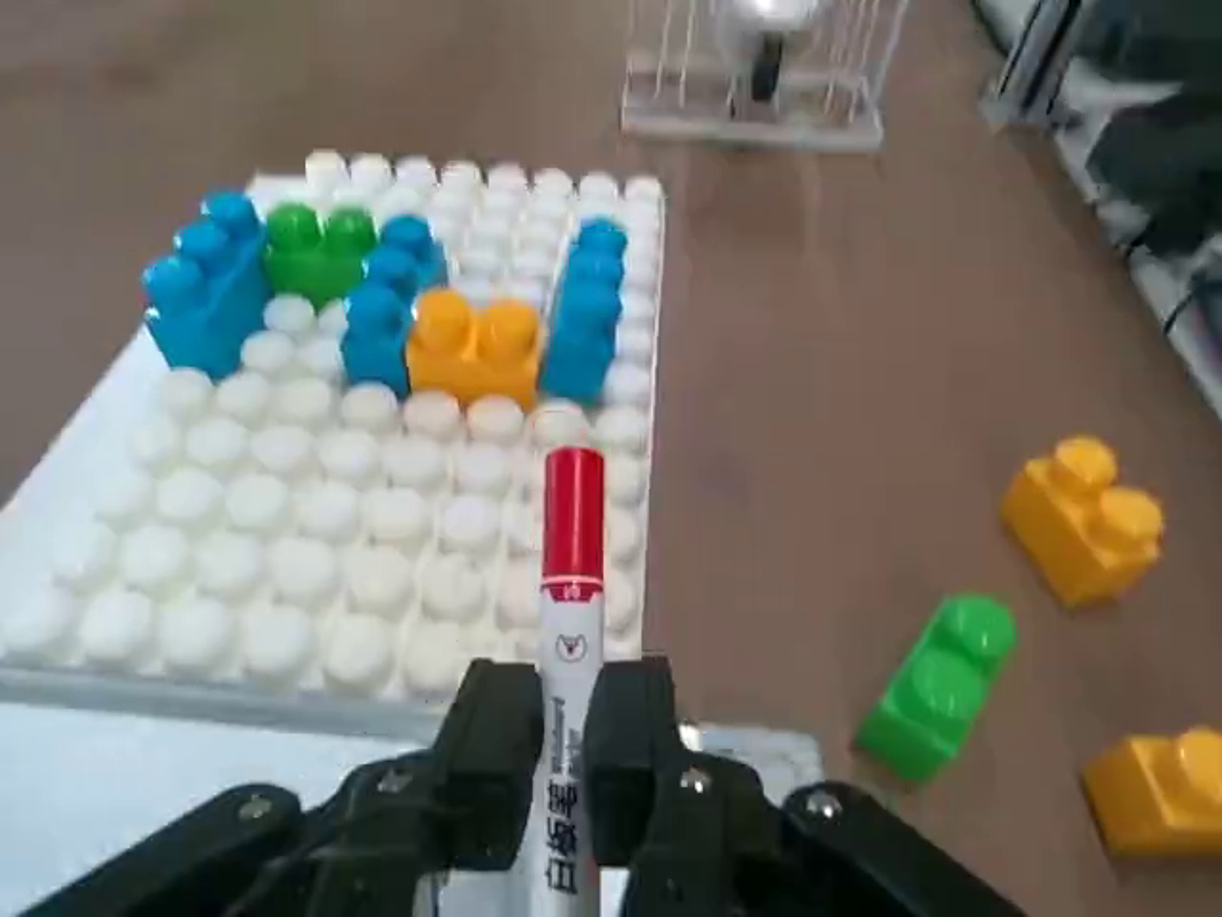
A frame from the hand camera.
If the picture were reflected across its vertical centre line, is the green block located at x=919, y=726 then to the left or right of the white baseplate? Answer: left
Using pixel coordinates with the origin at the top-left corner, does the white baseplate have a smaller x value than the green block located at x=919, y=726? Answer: yes
